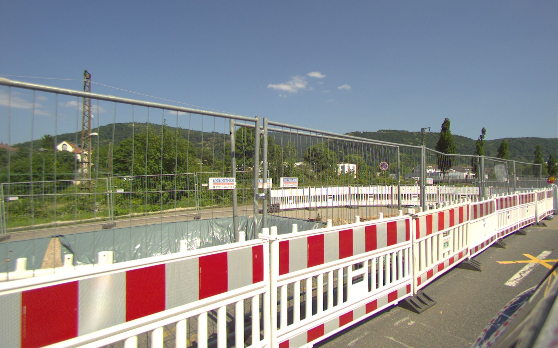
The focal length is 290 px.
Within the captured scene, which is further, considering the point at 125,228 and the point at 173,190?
the point at 125,228

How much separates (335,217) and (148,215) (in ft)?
33.9

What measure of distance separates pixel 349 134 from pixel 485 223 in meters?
4.01

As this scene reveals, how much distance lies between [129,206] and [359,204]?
13210 mm

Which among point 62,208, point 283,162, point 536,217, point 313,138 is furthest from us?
point 283,162

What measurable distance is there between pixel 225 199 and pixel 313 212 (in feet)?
21.5

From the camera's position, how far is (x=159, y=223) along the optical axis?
11.6 m

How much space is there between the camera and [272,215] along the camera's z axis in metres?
12.4

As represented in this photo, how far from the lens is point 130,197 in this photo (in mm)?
17547

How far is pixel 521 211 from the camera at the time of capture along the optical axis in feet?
25.6

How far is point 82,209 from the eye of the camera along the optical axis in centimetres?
1667

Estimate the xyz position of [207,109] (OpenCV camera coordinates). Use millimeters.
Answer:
(-520, -457, 2218)

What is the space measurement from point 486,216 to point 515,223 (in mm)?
2613

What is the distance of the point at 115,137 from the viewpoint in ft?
6.13

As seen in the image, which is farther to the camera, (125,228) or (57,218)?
(57,218)

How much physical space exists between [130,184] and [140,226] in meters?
7.24

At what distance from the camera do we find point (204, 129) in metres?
2.26

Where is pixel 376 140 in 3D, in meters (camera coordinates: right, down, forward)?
(1.37, -0.39, 3.92)

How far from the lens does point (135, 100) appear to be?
6.33 feet

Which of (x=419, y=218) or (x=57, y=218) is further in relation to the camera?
(x=57, y=218)

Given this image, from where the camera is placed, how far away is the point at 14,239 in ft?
34.5

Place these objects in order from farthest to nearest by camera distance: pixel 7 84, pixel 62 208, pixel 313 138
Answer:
1. pixel 62 208
2. pixel 313 138
3. pixel 7 84

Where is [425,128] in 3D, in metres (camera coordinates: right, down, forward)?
(24.62, -6.63, 47.30)
